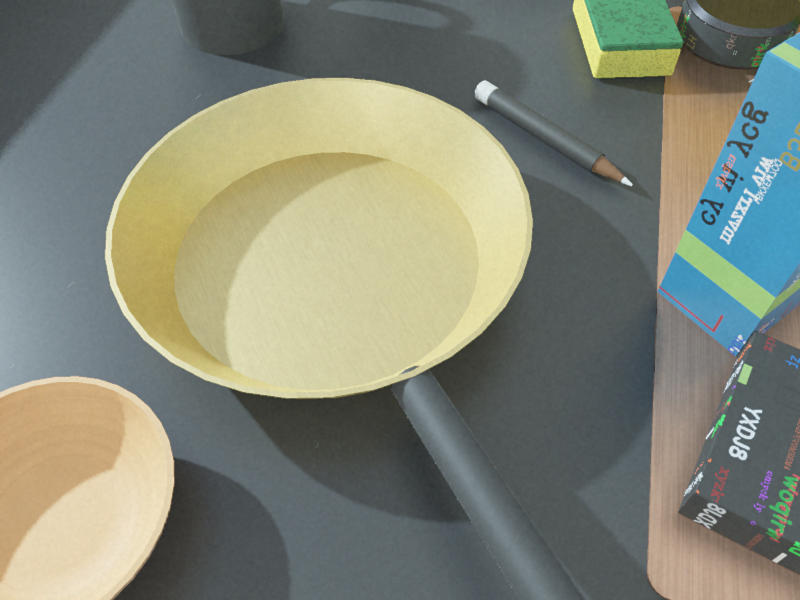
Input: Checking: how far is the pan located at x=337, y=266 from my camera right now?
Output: Around 17.7 inches
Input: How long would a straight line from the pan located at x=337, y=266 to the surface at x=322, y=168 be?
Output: Around 3.4 inches
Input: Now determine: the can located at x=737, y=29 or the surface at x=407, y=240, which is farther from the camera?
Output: The can located at x=737, y=29
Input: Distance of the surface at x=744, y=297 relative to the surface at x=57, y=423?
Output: Around 14.2 inches
